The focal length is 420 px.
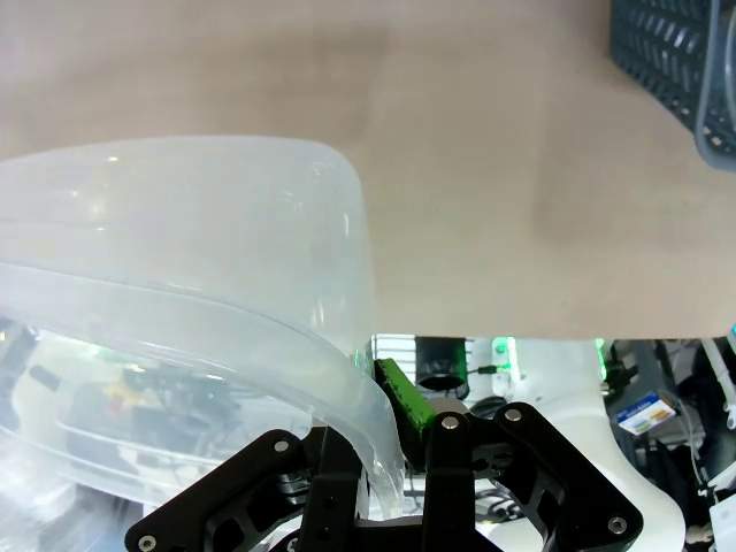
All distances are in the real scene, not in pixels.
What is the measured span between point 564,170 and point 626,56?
10.3cm

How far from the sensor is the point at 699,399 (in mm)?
1642

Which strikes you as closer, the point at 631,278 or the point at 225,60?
the point at 225,60

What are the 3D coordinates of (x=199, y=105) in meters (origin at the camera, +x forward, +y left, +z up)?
(0.266, 0.122, 0.129)

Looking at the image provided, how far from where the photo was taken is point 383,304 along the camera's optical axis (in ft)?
1.274

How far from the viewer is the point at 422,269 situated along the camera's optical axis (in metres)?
0.356

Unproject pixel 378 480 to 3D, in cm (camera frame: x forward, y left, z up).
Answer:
(10.4, -0.3, -5.3)

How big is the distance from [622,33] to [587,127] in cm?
7.7

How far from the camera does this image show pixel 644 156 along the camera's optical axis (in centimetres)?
26.0

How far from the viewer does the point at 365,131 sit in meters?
0.276

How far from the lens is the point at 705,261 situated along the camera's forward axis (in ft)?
1.045

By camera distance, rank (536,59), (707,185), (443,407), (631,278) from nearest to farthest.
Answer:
(443,407) → (536,59) → (707,185) → (631,278)

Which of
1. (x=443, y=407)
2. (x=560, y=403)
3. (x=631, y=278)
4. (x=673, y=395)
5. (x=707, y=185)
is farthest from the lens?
(x=673, y=395)

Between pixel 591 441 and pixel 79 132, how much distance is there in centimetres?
61.6

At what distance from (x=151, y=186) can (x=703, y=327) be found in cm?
57.6

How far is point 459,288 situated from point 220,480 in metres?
0.306

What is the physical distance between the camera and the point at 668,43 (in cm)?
14.3

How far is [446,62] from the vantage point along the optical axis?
9.32 inches

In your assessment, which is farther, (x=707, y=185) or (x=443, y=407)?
(x=707, y=185)

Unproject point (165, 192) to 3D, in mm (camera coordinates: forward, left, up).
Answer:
(254, 137, 62)

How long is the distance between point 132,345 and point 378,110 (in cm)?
22.9

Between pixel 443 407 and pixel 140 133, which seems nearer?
pixel 443 407

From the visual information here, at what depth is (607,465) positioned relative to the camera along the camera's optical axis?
395 millimetres
